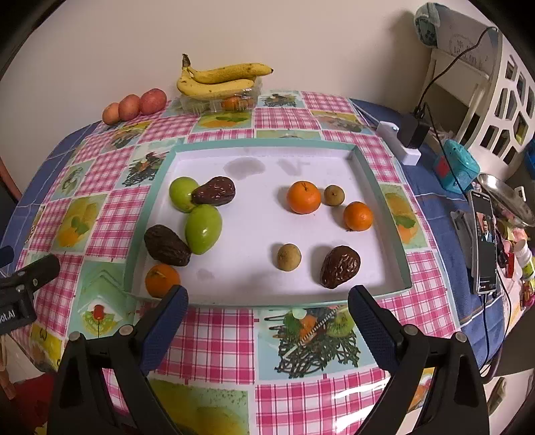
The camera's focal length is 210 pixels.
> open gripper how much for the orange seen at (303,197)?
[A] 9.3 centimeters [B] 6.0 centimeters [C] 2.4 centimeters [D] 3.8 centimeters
[D]
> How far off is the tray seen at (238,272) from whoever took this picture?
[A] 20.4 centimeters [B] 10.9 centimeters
[A]
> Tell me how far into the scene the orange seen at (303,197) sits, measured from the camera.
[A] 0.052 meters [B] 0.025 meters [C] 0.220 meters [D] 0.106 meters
[C]
